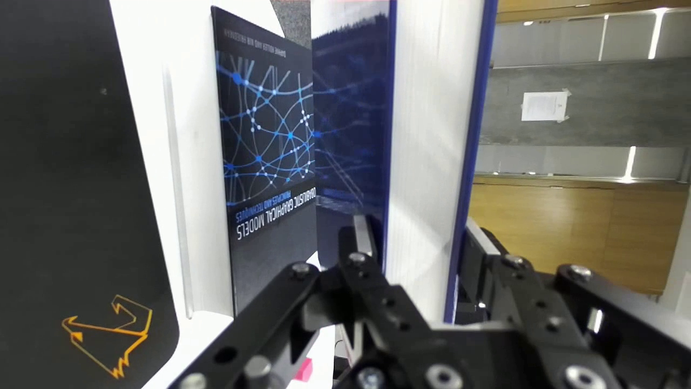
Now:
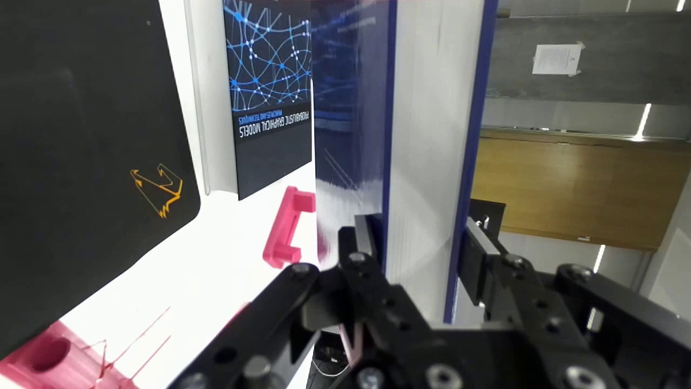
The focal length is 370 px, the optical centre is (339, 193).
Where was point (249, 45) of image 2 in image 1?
[251, 114]
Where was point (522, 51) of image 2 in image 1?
[510, 99]
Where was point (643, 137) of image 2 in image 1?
[632, 178]
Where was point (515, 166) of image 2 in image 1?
[511, 210]
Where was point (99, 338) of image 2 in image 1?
out of view
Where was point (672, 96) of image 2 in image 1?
[662, 139]
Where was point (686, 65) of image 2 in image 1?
[671, 109]
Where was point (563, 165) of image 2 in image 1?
[558, 208]
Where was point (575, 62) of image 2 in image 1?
[562, 109]
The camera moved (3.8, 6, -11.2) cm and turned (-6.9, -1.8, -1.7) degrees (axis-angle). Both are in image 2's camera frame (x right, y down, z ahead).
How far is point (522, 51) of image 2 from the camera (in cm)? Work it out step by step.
Match in image 1: (510, 99)
Lens distortion: small
Corrected for the turn = (510, 99) rotated by (6.9, 1.8, 1.7) degrees = (535, 54)
Shift in x = 535 - 522 = 13 px
Pixels from centre = 535 - 339 = 196 px
Depth = (focal length × move right - pixels from centre × move ahead) / shift = (370 × 3.8 - 196 × (-11.2)) / 13 = (1406 - (-2195.2)) / 13 = 3601.2 / 13 = 277.0 cm
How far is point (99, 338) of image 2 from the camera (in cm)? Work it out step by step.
Match in image 1: out of view, so can't triangulate
Depth ≈ 31.9 cm
